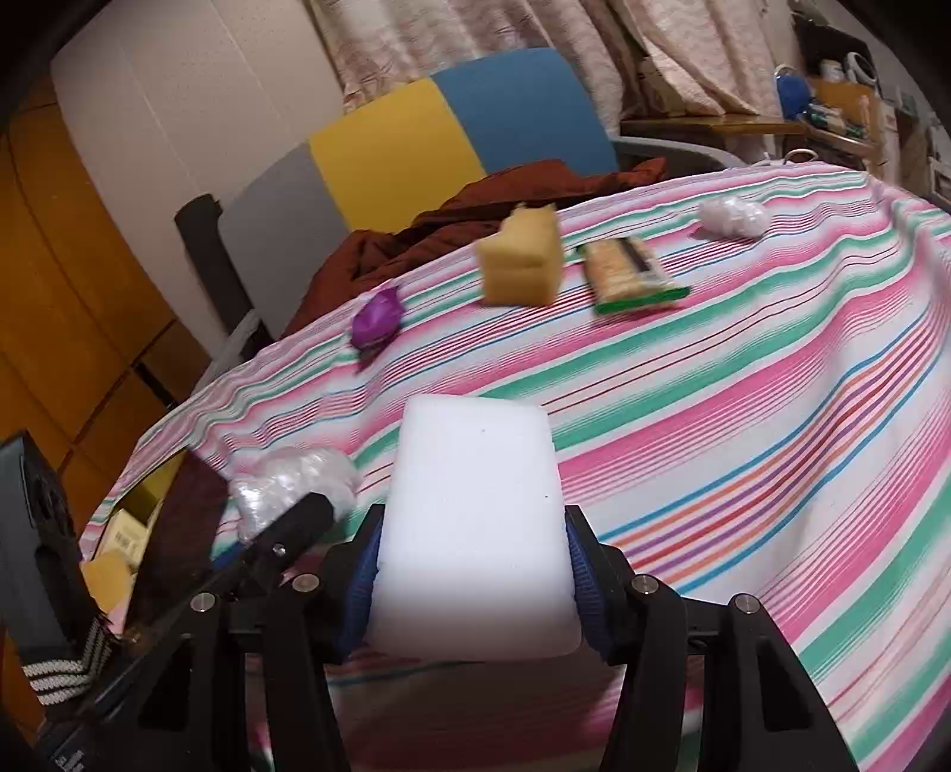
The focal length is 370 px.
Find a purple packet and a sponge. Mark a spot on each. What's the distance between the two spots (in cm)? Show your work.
Purple packet: at (378, 320), depth: about 26.9 cm
Sponge: at (520, 261), depth: about 22.6 cm
Gap across the image: about 10.8 cm
Depth gap = 26.9 - 22.6 = 4.3 cm
Distance = sqrt(gap across the image^2 + depth gap^2) = sqrt(10.8^2 + 4.3^2) = 11.6 cm
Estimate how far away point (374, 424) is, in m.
0.222
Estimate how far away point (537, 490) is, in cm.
11.3
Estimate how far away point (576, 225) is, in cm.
32.6
